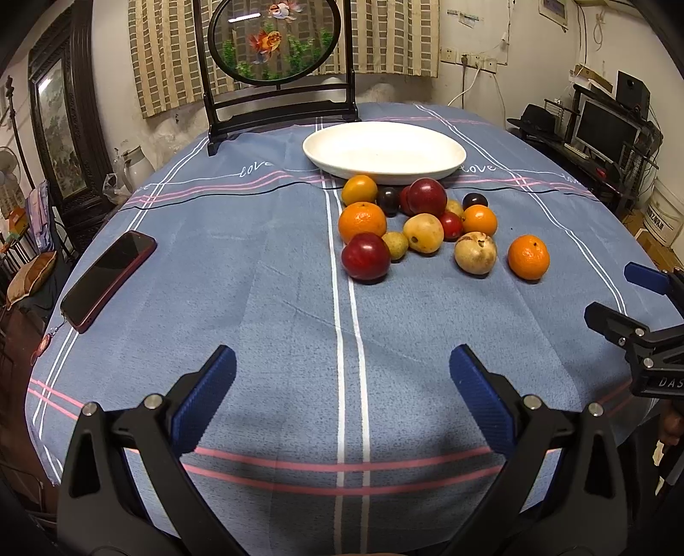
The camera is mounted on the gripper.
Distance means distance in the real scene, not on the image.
| spatial distance the spot at pixel x=284, y=65 to the spot at pixel x=196, y=387 | 63.6 cm |
| nearer the camera, the spot at pixel x=175, y=263 or the spot at pixel x=162, y=102 | The spot at pixel x=175, y=263 |
| lens-to-spot at pixel x=366, y=325 distance | 18.6 cm |
| the spot at pixel x=284, y=65 camera depth | 45.0 cm |
